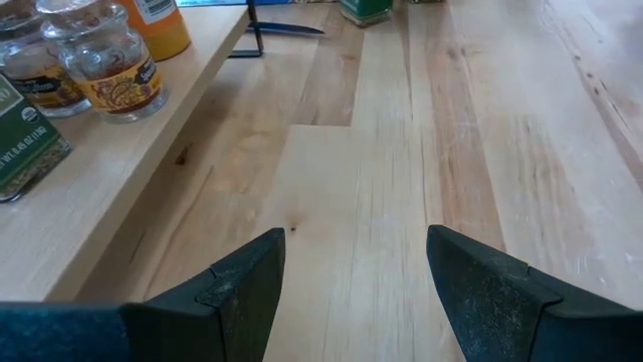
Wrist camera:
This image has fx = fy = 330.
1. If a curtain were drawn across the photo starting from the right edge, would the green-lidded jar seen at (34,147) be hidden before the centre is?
no
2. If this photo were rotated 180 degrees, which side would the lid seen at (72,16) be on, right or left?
right
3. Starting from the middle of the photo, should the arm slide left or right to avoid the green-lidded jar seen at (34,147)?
right
